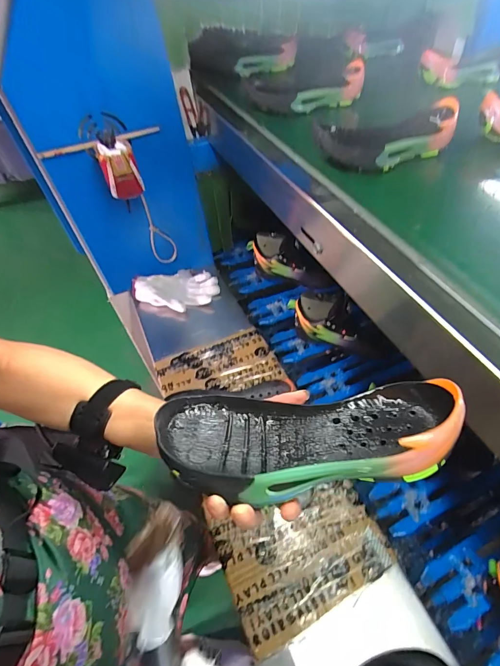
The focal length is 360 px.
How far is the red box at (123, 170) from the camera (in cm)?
70.7
